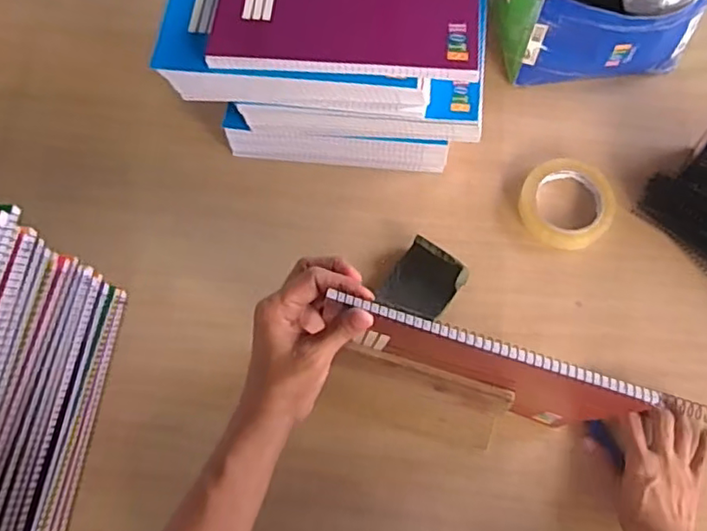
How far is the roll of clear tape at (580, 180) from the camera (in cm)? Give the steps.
Opposite edges: (517, 205), (616, 205)
Physical size: about 11.3 cm
Size in pixels = 616 - 517 = 99 px
Focal length: about 600 px
Distance from the camera = focal length * physical size / size in pixels = 600 * 11.3 / 99 = 68.5 cm
